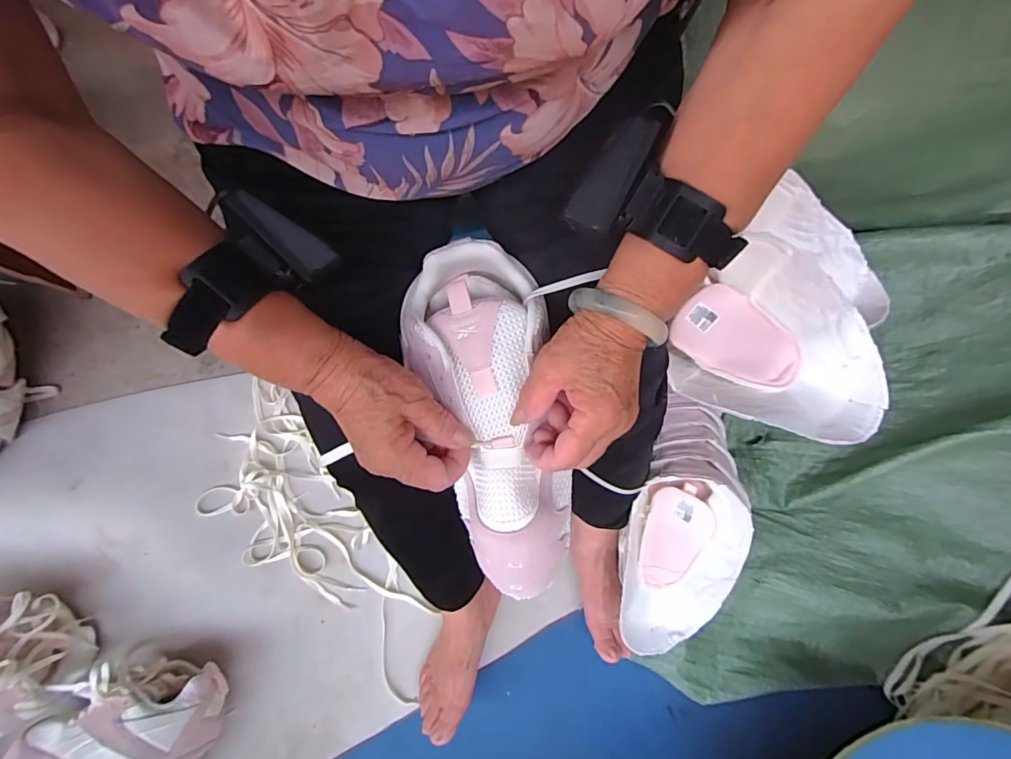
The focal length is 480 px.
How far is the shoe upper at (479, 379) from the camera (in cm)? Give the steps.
Opposite edges: (461, 238), (512, 598)
Real size ~ 27.7 cm
Size in the image = sqrt((512 - 461)**2 + (598 - 238)**2) = 364 px
Depth = focal length * real size / size in the image = 480 * 27.7 / 364 = 36.5 cm
